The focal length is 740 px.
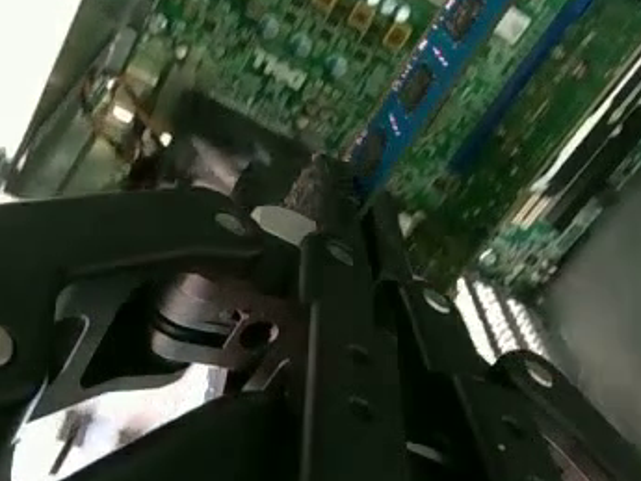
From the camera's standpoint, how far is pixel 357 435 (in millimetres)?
81

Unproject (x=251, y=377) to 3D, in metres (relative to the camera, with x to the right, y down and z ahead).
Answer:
(-0.011, 0.021, 0.114)

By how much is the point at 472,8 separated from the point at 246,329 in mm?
84

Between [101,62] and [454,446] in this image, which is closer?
[454,446]

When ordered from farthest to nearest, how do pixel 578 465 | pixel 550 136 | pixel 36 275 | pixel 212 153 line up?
pixel 550 136 > pixel 212 153 > pixel 578 465 > pixel 36 275

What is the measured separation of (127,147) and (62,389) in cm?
19.9

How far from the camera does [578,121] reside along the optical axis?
0.28 m

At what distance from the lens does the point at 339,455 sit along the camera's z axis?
3.02 inches

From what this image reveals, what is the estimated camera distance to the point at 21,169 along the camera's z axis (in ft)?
0.71

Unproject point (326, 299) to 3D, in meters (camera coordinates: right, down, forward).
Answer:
(0.001, 0.009, 0.105)

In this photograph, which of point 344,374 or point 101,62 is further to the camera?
point 101,62

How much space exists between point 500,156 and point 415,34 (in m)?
0.07

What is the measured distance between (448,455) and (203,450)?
0.03m

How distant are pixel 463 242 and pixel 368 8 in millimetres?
109

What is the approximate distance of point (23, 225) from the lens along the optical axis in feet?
0.30

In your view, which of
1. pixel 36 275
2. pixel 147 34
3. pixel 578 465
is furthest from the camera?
pixel 147 34

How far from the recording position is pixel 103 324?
9.9 cm

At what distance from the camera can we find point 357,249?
129 millimetres

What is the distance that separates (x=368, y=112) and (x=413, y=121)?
0.20 metres

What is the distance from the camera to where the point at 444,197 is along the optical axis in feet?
1.19

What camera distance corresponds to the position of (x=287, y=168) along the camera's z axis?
284 millimetres

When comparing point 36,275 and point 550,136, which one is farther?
point 550,136

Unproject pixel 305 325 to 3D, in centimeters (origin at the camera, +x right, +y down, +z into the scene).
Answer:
(-0.2, 1.1, 9.9)
